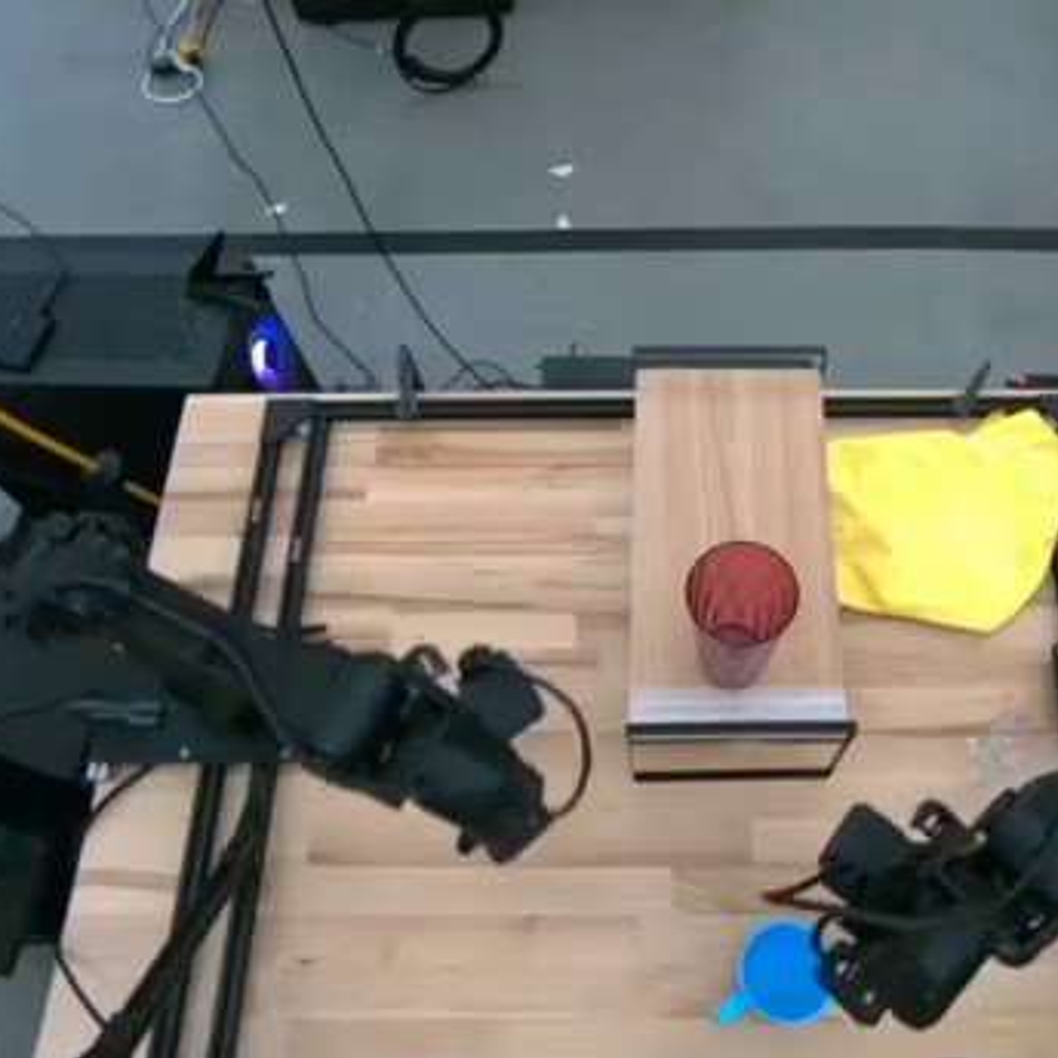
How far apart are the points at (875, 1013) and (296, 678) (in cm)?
45.7
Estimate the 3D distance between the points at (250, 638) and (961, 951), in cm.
47.9
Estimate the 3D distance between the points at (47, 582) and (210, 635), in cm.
15.0
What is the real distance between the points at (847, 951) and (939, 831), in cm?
12.9
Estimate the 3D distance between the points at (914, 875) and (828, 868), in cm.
6.1
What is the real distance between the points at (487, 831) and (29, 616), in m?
0.34
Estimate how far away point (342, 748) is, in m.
0.59
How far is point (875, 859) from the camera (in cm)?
71.5
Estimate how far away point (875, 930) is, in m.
0.73
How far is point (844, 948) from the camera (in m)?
0.70
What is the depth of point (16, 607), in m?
0.64
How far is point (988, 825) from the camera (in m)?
0.61
